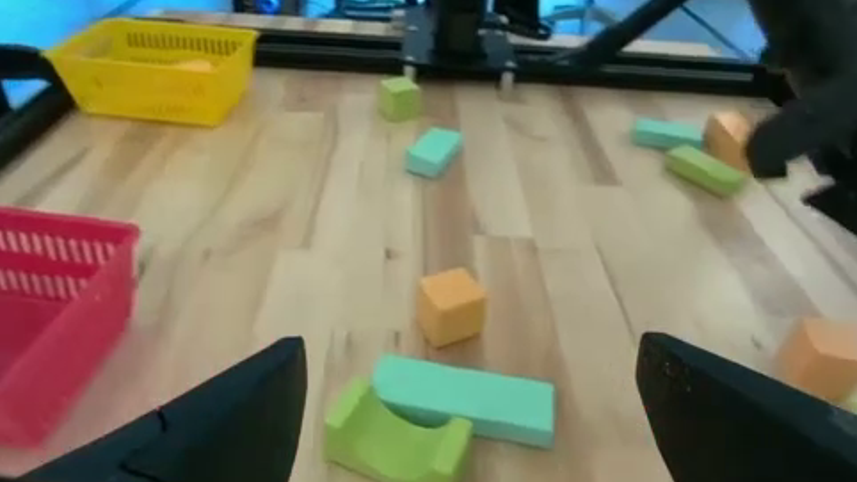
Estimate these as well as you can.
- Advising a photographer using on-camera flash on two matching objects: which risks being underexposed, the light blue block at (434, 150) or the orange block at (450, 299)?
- the light blue block
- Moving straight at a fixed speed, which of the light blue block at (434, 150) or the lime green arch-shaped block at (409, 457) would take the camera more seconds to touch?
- the light blue block
